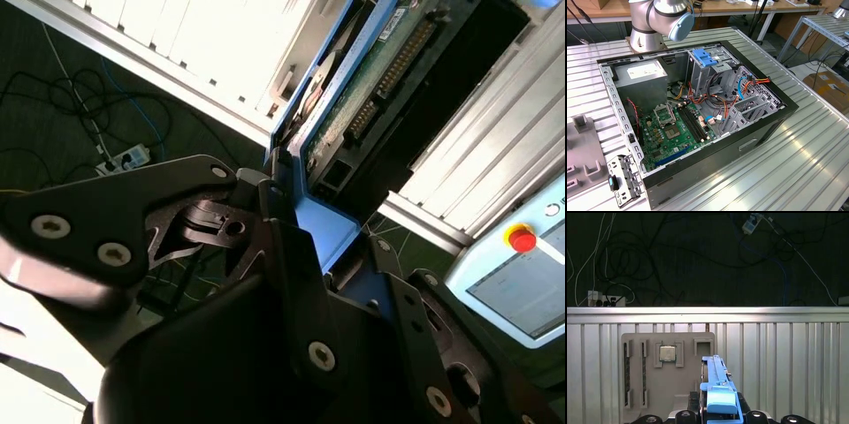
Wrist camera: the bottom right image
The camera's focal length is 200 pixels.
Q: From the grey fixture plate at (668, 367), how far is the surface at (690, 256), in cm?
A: The distance from the grey fixture plate at (668, 367) to the surface at (690, 256) is 100.9 centimeters.
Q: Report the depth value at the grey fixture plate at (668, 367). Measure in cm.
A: Measured from the camera, the grey fixture plate at (668, 367) is 43.6 centimeters away.
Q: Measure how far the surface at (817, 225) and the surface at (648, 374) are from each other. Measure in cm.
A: The straight-line distance between the surface at (817, 225) and the surface at (648, 374) is 148.0 centimeters.
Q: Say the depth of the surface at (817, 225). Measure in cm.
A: The depth of the surface at (817, 225) is 135.8 centimeters.
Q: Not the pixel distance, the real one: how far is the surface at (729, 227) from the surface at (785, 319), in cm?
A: The surface at (729, 227) and the surface at (785, 319) are 104.6 centimeters apart.
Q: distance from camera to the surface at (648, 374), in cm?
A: From the lens, the surface at (648, 374) is about 43.4 centimeters away.
